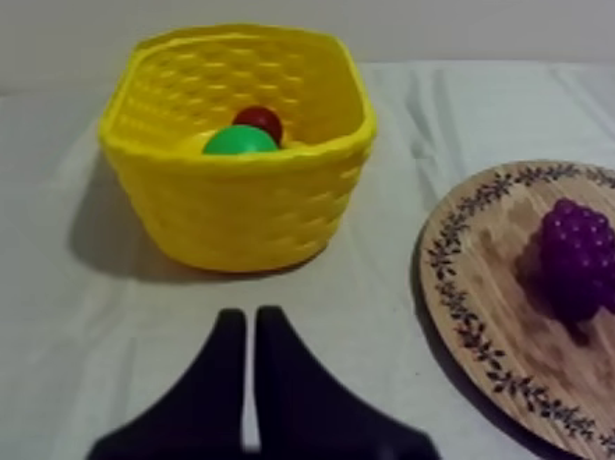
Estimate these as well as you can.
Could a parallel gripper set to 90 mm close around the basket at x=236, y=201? No.
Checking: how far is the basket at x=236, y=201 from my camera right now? 354 mm.
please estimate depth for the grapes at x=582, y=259 300 mm.
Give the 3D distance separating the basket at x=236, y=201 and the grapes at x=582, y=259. 236 mm.
